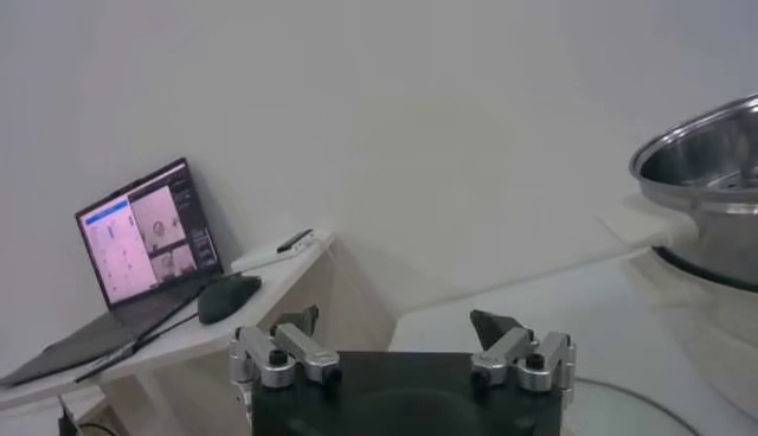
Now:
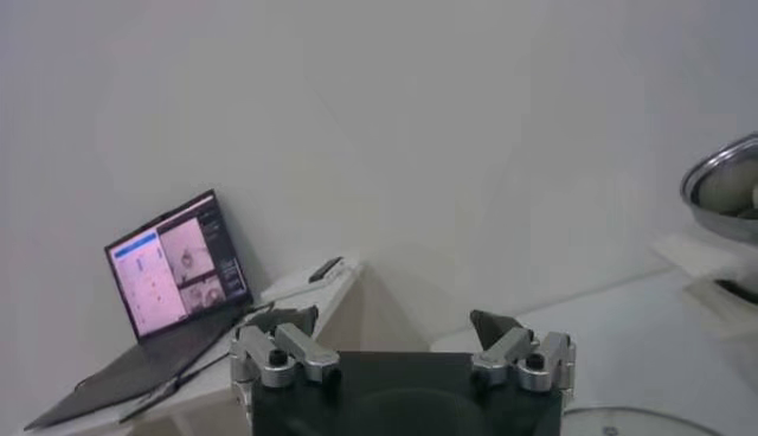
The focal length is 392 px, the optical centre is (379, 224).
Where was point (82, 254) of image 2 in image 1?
[52, 220]
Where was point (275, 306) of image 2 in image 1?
[242, 275]
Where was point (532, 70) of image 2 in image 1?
[506, 45]
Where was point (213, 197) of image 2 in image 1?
[185, 165]
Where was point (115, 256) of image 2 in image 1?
[86, 223]
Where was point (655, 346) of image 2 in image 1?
[607, 321]
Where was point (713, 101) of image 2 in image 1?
[681, 83]
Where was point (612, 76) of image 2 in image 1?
[585, 54]
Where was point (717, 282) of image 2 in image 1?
[657, 253]
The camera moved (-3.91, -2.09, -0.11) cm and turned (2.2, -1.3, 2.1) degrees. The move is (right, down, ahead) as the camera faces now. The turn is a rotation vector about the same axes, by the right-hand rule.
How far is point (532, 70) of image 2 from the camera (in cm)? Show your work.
In image 1: (506, 45)
Lens distortion: small
Corrected for the turn = (506, 45) rotated by (-2.2, 1.3, -2.1) degrees = (507, 57)
Disparity in x = 507 - 532 = -25 px
Pixels from centre = 507 - 379 = 128 px
Depth = (focal length * move right - pixels from centre * move ahead) / disparity = (392 * (-3.91) - 128 * (-0.11)) / (-25) = (-1532.72 - (-14.08)) / (-25) = -1518.64 / (-25) = 60.7 cm
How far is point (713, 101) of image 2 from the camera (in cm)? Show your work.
In image 1: (681, 83)
Lens distortion: small
Corrected for the turn = (681, 83) rotated by (-2.2, 1.3, -2.1) degrees = (686, 86)
Disparity in x = 686 - 713 = -27 px
Pixels from centre = 686 - 379 = 307 px
Depth = (focal length * move right - pixels from centre * move ahead) / disparity = (392 * (-3.91) - 307 * (-0.11)) / (-27) = (-1532.72 - (-33.77)) / (-27) = -1498.95 / (-27) = 55.5 cm
